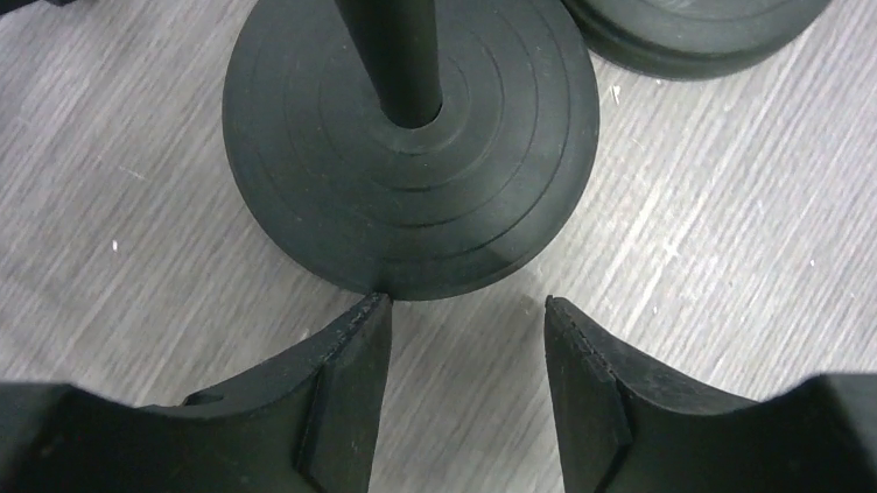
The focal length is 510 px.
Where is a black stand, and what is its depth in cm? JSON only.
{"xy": [411, 92], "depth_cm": 11.7}
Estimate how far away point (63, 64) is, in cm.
15.3
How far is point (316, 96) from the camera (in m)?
0.147
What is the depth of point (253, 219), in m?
0.156
